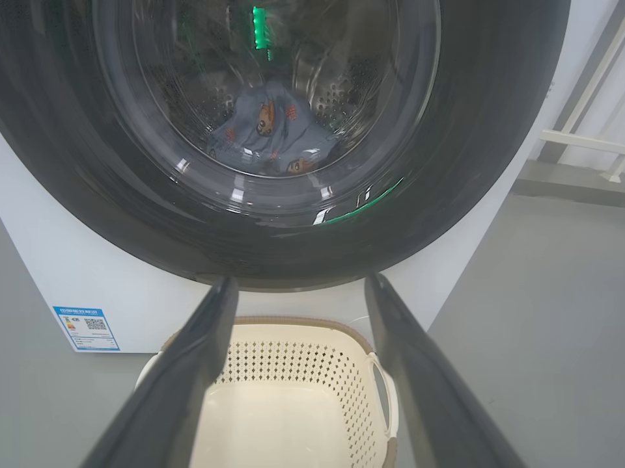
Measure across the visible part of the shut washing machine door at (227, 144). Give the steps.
Actual size ≈ 45.0 cm
Opposite edges: (9, 144), (519, 144)
Size in pixels = 519 - 9 = 510 px
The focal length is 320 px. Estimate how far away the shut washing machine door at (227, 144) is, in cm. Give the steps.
Distance = focal length · actual size / size in pixels = 320 · 45.0 / 510 = 28.2 cm
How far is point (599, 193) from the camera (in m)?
1.25
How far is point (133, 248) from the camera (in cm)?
33.1
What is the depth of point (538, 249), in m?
0.94
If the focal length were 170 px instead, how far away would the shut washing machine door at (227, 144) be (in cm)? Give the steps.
Distance = focal length · actual size / size in pixels = 170 · 45.0 / 510 = 15.0 cm
